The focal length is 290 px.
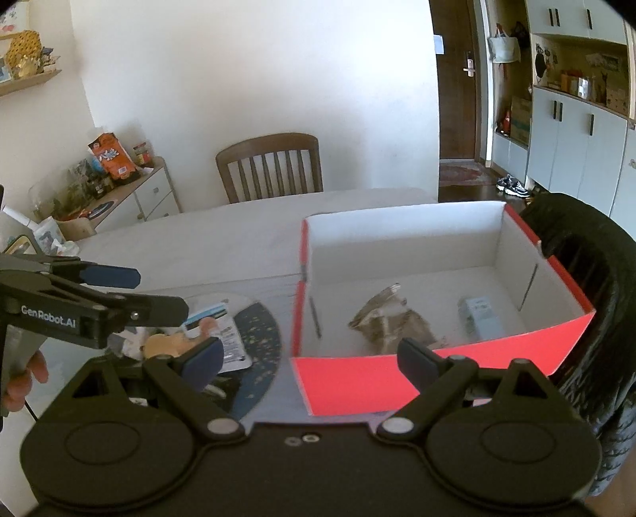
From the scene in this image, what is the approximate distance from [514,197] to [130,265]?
107.12 inches

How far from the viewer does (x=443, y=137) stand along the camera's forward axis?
262.5cm

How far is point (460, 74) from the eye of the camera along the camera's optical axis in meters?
2.188

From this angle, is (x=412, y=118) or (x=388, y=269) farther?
(x=412, y=118)

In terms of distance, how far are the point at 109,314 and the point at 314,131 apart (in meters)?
1.254

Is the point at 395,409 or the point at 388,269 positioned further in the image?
the point at 388,269

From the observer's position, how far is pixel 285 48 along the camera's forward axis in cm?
95.6

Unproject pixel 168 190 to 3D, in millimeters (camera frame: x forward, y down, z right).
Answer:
(1293, -398, -697)

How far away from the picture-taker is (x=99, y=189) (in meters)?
1.030

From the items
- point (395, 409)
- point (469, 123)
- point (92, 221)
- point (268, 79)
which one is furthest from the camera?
point (469, 123)

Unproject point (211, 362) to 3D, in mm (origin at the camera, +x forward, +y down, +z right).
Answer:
(105, 35, -38)

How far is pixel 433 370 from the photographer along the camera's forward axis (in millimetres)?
90

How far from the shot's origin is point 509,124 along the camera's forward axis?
203.0cm

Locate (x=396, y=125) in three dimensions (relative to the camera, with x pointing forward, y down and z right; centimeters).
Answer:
(116.2, -65.0, 37.6)

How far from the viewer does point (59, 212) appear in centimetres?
82.1

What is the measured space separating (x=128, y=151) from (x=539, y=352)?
1614mm

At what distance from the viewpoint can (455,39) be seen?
6.409 feet

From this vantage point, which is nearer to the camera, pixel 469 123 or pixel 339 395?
pixel 339 395

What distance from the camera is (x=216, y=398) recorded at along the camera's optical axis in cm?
28.2

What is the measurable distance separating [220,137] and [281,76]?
38.9 centimetres

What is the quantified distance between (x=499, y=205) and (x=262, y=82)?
110.4 cm

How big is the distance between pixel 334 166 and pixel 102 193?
1072mm

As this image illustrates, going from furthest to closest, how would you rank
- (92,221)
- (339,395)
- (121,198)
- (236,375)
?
(121,198) > (92,221) > (236,375) > (339,395)
